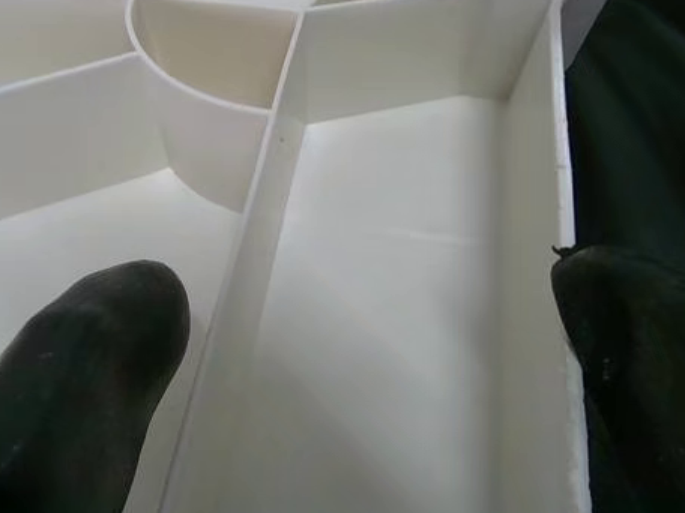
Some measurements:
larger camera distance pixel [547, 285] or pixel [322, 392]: pixel [322, 392]
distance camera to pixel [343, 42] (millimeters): 183
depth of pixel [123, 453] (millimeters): 75
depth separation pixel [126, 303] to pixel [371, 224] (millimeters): 95
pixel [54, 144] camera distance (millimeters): 170
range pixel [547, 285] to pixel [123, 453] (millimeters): 82
